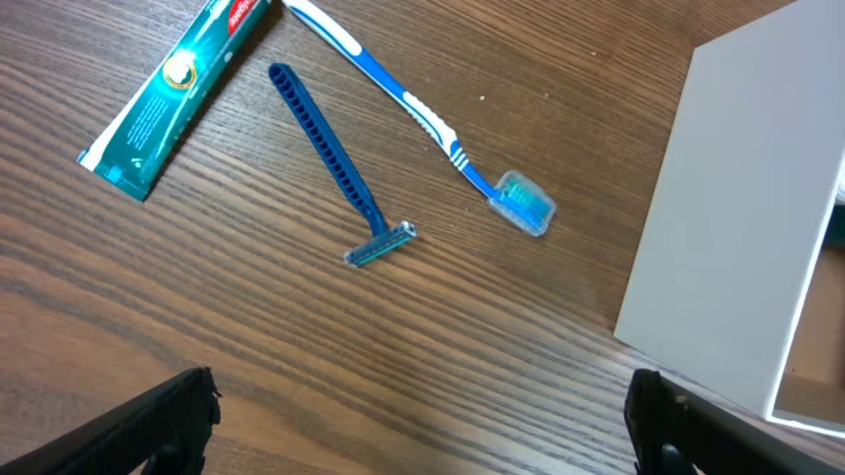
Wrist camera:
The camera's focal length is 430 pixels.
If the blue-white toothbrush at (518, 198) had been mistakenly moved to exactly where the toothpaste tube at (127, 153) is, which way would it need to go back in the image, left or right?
Right
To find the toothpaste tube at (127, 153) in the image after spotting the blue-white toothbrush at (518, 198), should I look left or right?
Left
